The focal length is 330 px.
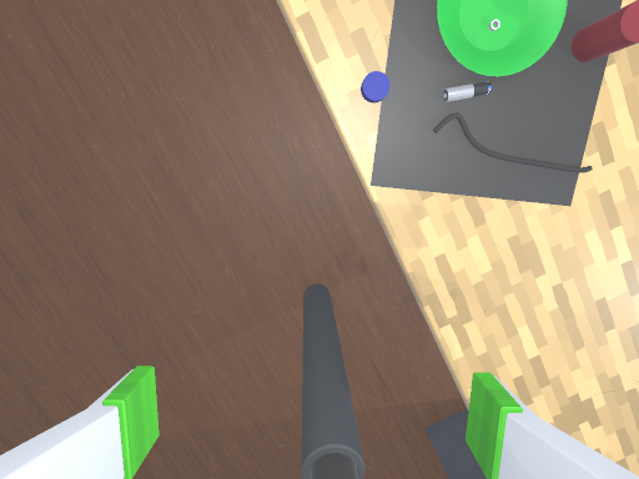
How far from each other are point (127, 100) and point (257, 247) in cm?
56.7

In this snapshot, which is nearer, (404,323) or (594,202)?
(594,202)

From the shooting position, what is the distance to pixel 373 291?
111.9 centimetres

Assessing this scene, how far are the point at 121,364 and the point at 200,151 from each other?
76.8cm

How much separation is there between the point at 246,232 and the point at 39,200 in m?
0.627

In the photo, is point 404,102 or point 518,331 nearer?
point 404,102

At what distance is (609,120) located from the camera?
40.3 cm

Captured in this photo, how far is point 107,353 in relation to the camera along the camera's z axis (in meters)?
1.124

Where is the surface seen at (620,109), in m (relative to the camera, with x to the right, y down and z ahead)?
(0.361, -0.156, 0.401)

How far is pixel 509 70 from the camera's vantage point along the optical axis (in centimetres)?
36.8

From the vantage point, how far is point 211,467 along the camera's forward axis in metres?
1.232

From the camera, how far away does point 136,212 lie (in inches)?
40.71

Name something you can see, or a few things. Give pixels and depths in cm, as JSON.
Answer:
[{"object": "cap", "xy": [375, 86], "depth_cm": 37.1}, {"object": "battery", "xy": [467, 91], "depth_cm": 37.6}, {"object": "plate", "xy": [504, 43], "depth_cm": 37.6}, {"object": "cylinder", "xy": [608, 34], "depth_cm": 33.8}]

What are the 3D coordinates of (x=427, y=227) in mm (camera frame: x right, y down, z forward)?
(136, -15, 420)

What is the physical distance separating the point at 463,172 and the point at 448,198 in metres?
0.036

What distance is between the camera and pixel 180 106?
0.978 metres

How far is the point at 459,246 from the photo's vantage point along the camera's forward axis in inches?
16.81

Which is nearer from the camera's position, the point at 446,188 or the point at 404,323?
the point at 446,188
